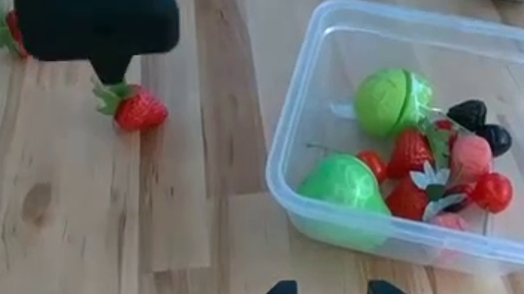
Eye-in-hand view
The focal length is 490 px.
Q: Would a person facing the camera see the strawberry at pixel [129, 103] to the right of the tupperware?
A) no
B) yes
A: B
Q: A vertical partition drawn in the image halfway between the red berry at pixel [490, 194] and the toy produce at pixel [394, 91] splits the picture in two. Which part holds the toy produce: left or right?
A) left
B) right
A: A
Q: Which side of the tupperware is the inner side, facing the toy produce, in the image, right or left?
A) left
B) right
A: A
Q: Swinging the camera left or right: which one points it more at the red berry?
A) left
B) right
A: B
